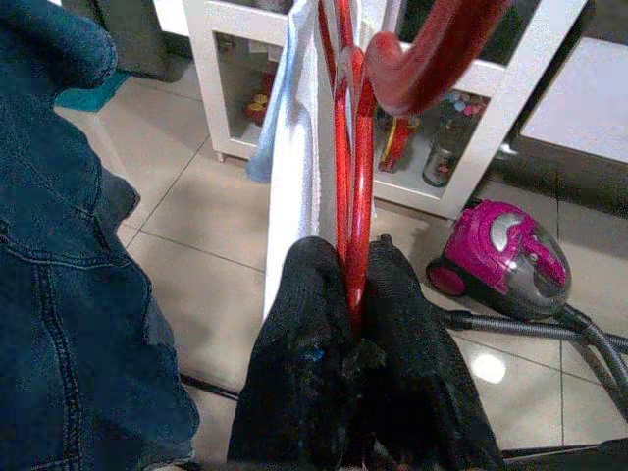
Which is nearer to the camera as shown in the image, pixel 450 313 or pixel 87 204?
pixel 87 204

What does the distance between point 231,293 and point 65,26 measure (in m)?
0.714

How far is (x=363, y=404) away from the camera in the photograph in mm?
63

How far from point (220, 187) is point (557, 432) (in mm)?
929

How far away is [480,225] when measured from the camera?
0.813 meters

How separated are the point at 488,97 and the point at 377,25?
0.775 feet

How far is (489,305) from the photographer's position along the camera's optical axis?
0.855 m

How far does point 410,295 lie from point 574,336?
94.4 centimetres

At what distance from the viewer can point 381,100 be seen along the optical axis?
0.199ft

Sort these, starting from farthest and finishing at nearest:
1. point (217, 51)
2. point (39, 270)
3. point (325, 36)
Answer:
point (217, 51) → point (39, 270) → point (325, 36)

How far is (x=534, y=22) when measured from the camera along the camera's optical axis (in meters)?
0.594

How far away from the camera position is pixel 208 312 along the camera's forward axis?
0.866 meters

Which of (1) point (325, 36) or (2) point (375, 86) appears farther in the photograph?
(1) point (325, 36)

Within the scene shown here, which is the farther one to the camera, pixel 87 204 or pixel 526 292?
pixel 526 292

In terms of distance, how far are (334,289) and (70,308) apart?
0.749 ft

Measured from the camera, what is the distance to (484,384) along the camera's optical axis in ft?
2.643

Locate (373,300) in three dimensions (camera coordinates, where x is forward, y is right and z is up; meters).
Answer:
(0.072, 0.011, -0.013)

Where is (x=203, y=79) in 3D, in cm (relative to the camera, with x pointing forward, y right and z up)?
(88.7, -24.7, 33.9)

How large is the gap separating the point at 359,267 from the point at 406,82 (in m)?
0.035

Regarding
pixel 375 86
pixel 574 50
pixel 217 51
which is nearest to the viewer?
pixel 375 86

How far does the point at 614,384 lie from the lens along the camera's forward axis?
31.93 inches

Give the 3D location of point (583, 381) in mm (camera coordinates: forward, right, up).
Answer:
(813, 555, -310)

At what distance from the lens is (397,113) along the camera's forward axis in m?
0.059
